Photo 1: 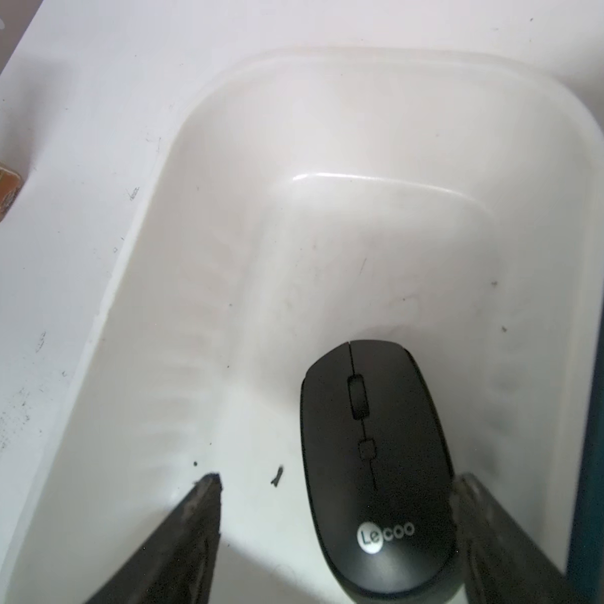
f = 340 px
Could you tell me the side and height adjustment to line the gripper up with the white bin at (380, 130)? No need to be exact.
1in to the right; 3in up
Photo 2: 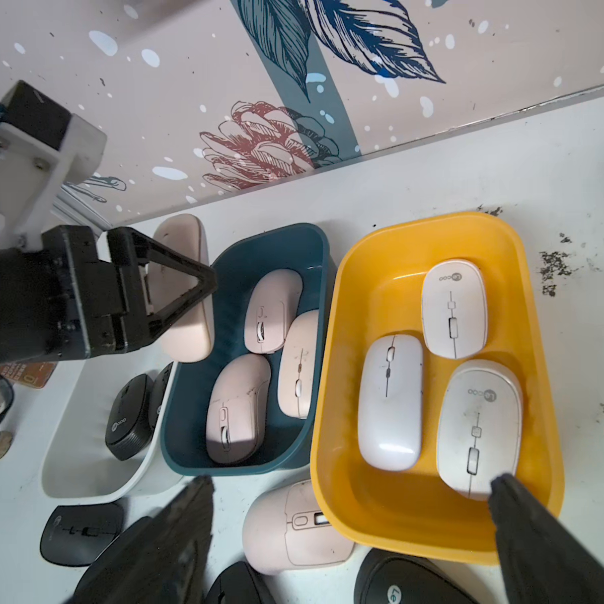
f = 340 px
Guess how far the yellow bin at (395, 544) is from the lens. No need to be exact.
8in
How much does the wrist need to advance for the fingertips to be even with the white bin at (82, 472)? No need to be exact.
8in
